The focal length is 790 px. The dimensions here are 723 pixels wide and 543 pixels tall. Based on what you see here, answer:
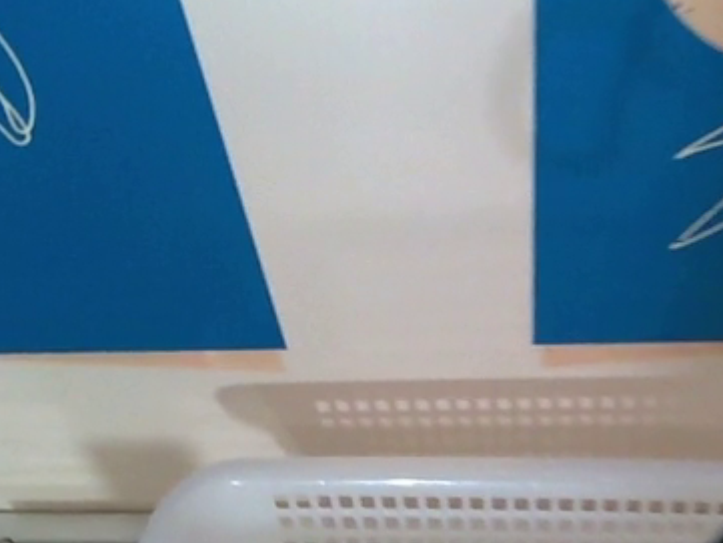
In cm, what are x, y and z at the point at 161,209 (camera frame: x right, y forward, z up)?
(-8.5, 35.7, 2.6)

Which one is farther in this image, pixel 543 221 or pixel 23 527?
pixel 23 527

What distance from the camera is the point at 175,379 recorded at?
0.431m

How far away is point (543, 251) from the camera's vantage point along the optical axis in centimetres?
34.3

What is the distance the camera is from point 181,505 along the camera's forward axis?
14.44 inches

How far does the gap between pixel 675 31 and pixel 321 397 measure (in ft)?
0.834

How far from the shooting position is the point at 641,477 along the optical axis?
13.37 inches

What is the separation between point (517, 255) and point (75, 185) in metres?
0.191

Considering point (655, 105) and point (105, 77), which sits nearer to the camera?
point (655, 105)

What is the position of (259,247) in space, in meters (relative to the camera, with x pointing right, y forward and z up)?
(-0.044, 0.363, 0.010)

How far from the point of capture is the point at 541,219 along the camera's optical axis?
332mm

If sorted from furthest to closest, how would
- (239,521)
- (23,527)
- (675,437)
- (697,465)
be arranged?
(23,527), (675,437), (239,521), (697,465)

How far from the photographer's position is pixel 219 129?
326 millimetres

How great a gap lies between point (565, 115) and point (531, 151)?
2.0cm

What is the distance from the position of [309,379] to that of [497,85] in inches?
7.58

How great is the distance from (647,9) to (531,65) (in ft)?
0.146

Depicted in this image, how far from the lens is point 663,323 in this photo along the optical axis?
36.0 centimetres

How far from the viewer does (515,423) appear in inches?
16.56

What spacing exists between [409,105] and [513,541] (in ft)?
0.696

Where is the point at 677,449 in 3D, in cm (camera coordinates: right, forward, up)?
(17.8, 41.9, -10.0)

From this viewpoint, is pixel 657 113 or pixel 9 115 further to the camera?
pixel 9 115

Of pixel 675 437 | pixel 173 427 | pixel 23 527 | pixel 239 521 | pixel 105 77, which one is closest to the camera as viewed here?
pixel 105 77

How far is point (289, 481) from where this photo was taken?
1.216 ft
